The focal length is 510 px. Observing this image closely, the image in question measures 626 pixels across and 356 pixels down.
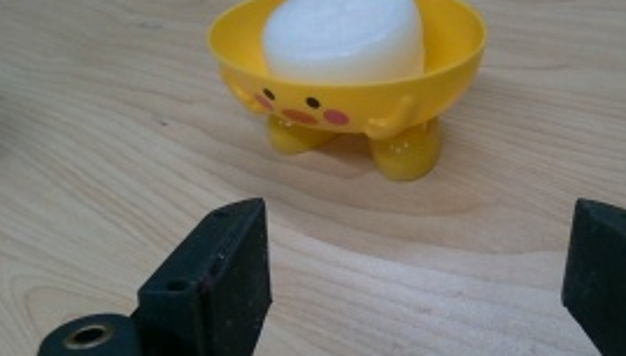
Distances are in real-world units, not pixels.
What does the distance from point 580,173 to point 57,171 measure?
0.271 m

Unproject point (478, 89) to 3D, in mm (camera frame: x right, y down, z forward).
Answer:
(82, -44, 247)

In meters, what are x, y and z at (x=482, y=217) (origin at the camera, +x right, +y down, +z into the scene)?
(0.067, 0.016, 0.193)

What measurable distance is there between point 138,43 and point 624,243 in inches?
14.55

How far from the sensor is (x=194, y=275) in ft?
0.241

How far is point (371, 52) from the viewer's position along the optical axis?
18.9cm

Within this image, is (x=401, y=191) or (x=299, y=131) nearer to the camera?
(x=401, y=191)

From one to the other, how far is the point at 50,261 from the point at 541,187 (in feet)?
0.729

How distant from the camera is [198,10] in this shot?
39.6cm

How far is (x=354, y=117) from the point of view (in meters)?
0.192

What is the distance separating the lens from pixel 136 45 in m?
0.383

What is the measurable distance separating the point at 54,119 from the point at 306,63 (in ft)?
0.709

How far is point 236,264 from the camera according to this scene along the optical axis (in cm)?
8.3

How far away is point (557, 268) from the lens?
169mm

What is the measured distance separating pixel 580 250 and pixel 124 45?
1.200ft

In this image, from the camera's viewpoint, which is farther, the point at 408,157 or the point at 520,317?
the point at 408,157

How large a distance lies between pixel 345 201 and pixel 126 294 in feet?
0.328

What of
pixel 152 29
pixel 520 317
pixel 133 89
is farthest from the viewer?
pixel 152 29

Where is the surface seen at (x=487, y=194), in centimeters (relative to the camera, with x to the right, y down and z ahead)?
(7.2, 0.7, 20.1)

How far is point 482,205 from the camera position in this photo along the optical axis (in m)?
0.197

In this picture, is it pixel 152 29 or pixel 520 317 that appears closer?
pixel 520 317

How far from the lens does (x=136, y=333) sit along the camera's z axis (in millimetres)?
68

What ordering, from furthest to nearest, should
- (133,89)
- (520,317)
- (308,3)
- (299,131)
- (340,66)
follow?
(133,89), (299,131), (308,3), (340,66), (520,317)
